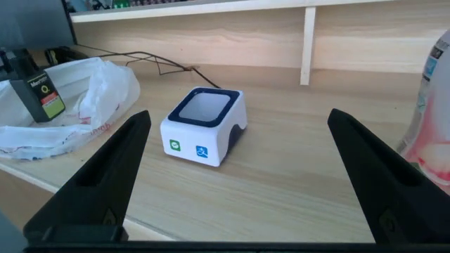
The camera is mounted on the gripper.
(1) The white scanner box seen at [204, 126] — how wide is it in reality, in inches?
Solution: ~4.0 inches
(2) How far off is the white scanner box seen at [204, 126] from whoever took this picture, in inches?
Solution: ~10.9 inches
